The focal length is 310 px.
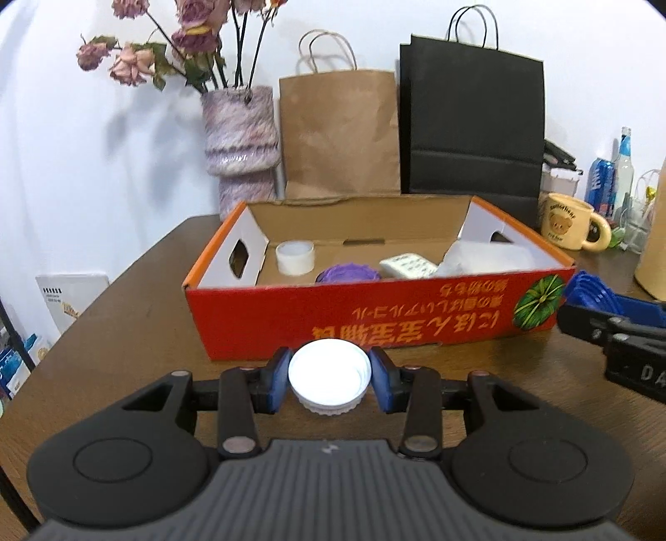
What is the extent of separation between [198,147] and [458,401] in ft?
2.084

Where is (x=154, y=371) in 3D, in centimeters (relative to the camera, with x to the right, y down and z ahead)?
(-14.6, 7.7, 21.8)

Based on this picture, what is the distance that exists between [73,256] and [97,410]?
2.592 ft

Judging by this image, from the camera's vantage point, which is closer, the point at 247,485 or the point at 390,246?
the point at 247,485

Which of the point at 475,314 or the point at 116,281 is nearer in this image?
the point at 475,314

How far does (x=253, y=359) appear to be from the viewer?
0.761ft

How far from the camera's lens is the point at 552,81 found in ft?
1.420

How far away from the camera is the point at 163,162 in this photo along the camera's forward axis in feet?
1.862

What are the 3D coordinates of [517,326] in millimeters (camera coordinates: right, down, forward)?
(164, 43, 237)

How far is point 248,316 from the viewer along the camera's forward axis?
0.208 metres

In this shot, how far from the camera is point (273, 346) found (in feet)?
0.738

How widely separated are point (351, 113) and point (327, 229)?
213 mm

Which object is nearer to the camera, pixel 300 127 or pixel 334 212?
pixel 334 212

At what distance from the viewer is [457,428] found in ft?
0.556

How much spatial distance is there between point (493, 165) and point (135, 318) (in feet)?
1.816

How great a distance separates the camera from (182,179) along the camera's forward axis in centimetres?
58.5

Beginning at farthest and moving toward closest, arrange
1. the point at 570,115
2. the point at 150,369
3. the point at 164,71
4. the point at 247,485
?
the point at 570,115, the point at 164,71, the point at 150,369, the point at 247,485

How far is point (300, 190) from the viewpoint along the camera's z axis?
53.2 centimetres

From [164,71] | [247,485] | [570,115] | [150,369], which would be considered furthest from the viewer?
[570,115]

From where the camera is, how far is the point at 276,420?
0.607ft

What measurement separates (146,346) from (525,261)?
1.154 feet

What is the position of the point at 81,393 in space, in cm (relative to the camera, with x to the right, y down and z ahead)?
(-21.2, 9.8, 18.6)

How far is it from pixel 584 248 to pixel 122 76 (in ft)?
2.530
